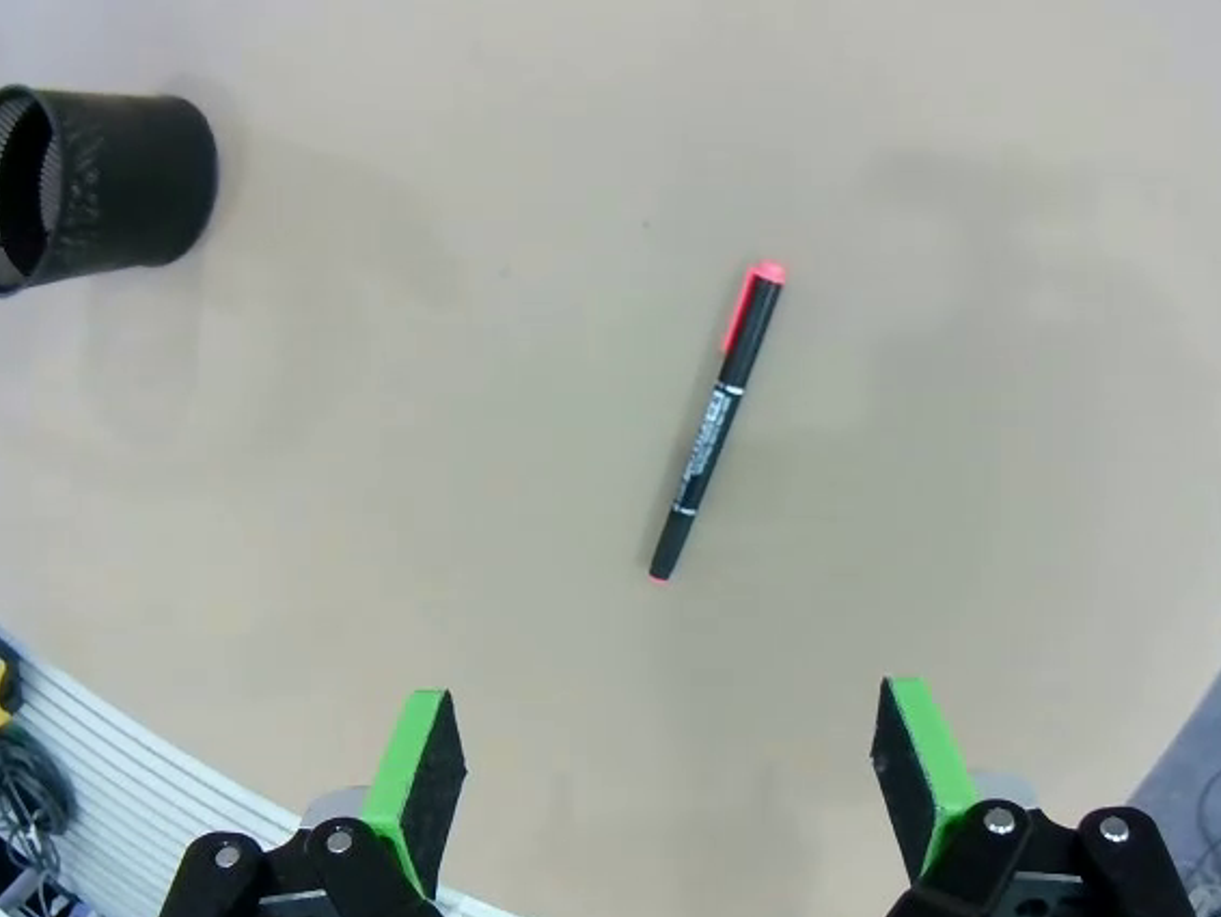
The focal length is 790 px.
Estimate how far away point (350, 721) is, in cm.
37.7
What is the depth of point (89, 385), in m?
0.333
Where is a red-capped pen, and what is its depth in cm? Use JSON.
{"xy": [764, 283], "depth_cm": 27.6}
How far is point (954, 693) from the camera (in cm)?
33.1
